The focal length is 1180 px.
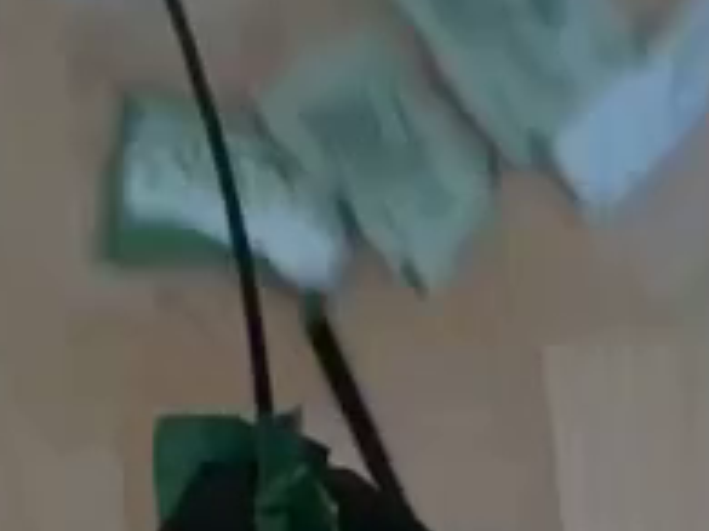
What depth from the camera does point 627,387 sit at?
0.235 m

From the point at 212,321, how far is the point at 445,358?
4.6 cm

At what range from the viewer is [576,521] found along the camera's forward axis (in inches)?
9.28

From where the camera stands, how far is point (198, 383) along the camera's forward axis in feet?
0.753

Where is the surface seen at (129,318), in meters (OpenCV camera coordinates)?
(-0.045, 0.010, 0.228)

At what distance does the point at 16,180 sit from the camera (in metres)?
0.225

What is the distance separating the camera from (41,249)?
226mm

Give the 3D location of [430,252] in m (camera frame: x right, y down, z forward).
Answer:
(0.013, -0.002, 0.227)

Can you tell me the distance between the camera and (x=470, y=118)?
0.223 m

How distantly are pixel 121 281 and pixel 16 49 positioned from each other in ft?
0.163

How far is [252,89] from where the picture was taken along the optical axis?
8.94 inches

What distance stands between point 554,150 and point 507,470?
0.204ft

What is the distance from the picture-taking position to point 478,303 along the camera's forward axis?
23.2 cm

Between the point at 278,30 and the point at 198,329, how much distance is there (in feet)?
0.195
